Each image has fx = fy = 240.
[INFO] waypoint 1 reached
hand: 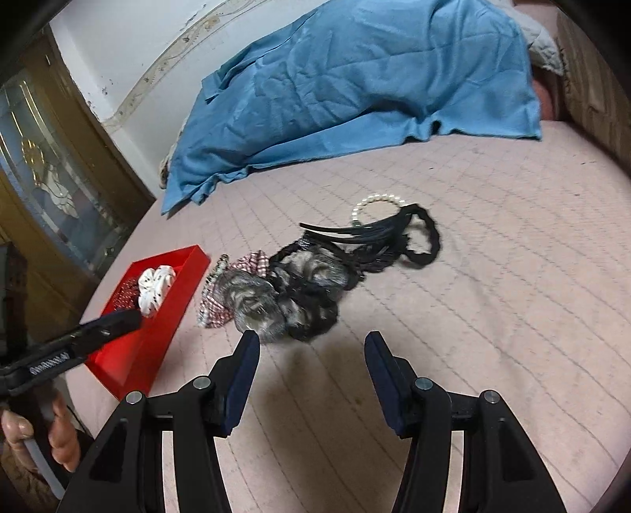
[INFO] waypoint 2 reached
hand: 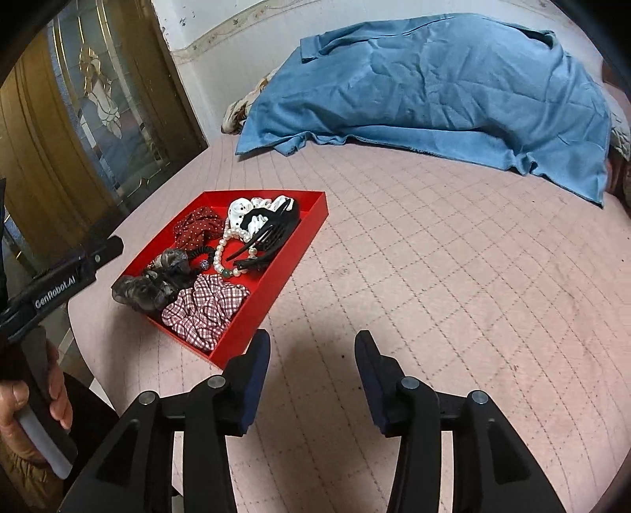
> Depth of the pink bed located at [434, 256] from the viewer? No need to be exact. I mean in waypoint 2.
~23 cm
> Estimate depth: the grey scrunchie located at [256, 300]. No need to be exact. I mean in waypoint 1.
~17 cm
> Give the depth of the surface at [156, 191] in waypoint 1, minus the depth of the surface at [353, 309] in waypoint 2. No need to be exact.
89 cm
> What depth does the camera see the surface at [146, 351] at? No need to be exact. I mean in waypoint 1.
~22 cm
